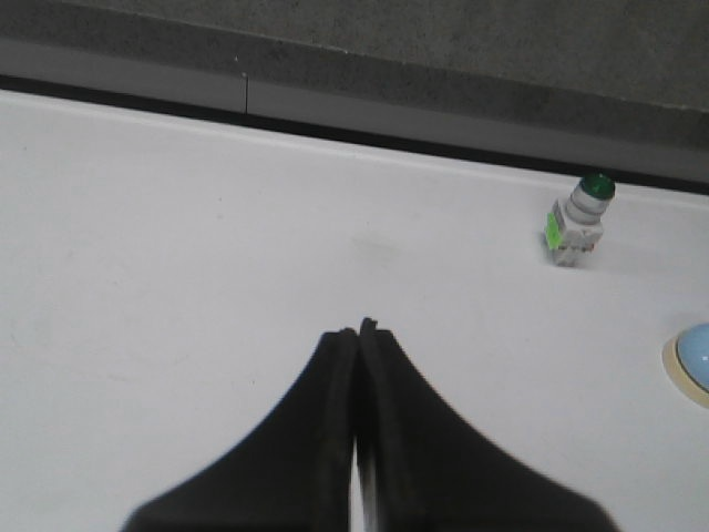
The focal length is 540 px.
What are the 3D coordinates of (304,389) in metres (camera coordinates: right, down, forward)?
(-0.009, 0.025, 0.092)

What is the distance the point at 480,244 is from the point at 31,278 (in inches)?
13.17

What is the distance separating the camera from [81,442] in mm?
305

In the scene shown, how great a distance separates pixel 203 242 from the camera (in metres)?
0.410

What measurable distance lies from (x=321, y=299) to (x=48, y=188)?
8.89 inches

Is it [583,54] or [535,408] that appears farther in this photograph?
[583,54]

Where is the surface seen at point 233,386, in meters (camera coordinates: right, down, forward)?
(-0.076, 0.091, 0.341)

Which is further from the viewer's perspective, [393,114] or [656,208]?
[656,208]

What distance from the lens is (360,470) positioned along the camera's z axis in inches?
4.31

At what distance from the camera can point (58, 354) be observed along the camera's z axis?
33.5 centimetres

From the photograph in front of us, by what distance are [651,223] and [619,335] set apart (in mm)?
148

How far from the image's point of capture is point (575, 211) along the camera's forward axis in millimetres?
415

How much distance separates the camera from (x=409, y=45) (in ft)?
1.507

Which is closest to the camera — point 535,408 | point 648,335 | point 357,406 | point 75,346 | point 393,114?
point 357,406

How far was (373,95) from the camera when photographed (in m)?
0.470

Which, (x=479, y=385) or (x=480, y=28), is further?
(x=480, y=28)

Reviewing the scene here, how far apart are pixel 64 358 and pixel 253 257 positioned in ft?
0.454

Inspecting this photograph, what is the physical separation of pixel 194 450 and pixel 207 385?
0.132 feet

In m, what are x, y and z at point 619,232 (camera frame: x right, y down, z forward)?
(0.239, -0.008, 0.495)

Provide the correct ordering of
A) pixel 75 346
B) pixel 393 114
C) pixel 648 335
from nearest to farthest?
1. pixel 75 346
2. pixel 648 335
3. pixel 393 114

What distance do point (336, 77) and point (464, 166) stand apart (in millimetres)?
153

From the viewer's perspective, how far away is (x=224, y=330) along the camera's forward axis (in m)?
0.365

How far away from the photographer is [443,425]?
8.0 cm
